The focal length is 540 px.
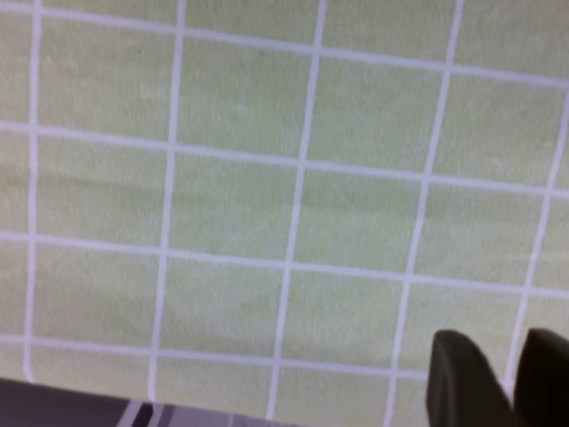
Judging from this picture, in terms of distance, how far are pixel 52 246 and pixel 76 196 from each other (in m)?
0.02

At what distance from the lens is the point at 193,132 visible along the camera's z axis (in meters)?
0.20

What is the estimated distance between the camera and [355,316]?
218 millimetres

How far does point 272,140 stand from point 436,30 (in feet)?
0.23

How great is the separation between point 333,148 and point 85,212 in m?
0.10

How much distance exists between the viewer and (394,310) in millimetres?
218

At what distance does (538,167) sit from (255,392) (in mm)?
143

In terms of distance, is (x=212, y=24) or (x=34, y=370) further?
(x=34, y=370)

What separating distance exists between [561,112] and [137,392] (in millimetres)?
198

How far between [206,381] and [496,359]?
0.395ft

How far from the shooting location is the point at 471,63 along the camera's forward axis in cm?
19.8

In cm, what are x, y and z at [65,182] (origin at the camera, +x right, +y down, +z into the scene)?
(-8.0, -1.6, 19.9)

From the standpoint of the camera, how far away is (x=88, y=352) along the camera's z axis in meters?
0.21

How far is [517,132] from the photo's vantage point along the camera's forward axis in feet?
0.67

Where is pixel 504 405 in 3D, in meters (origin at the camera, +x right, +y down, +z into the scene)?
(0.036, 0.029, 0.088)

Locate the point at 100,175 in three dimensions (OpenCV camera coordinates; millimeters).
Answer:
(-67, -18, 199)

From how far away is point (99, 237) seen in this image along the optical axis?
0.20 metres

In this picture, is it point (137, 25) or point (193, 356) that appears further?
point (193, 356)

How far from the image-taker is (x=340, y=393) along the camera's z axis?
8.89 inches

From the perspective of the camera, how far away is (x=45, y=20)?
0.19m

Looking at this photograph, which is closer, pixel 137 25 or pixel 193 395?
pixel 137 25
